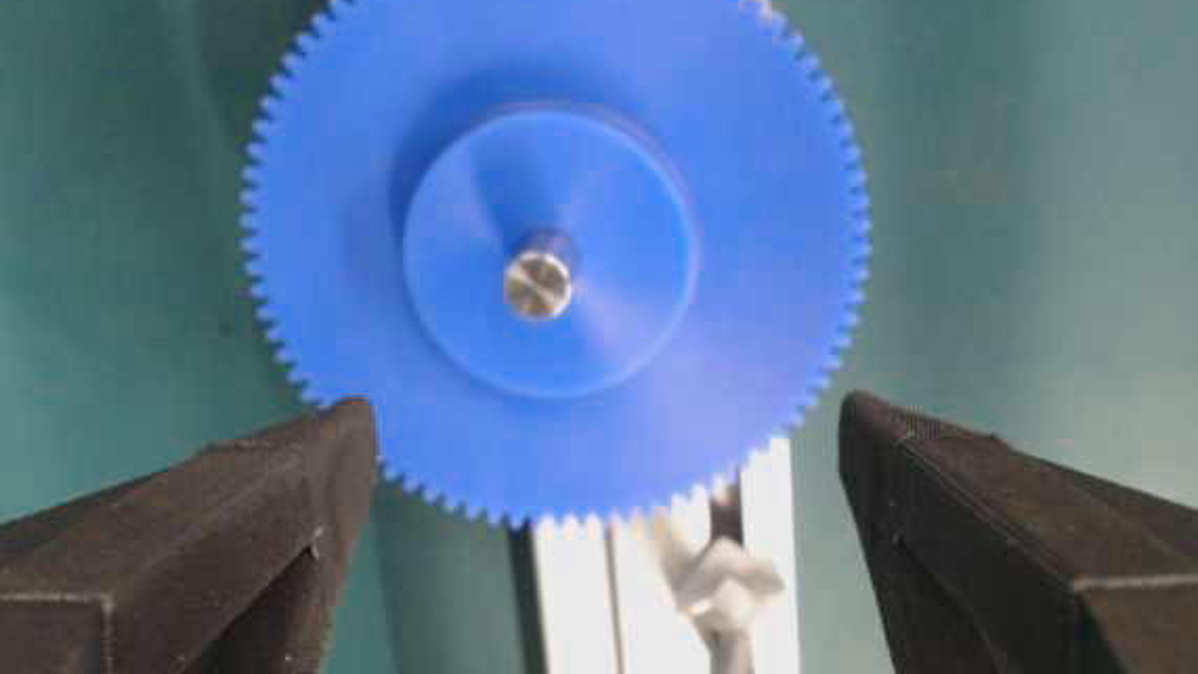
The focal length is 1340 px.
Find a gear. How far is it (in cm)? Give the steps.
Position in the image: (557, 192)
Edges: (244, 242), (865, 192)
Span in pixels = √((865 - 244)² + (242 - 192)²) = 623 px
Physical span ≈ 11.8 cm
Distance = focal length · physical span / span in pixels = 1340 · 11.8 / 623 = 25.4 cm
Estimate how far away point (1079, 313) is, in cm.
30.0
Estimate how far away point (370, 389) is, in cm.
26.1
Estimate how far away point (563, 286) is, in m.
0.23
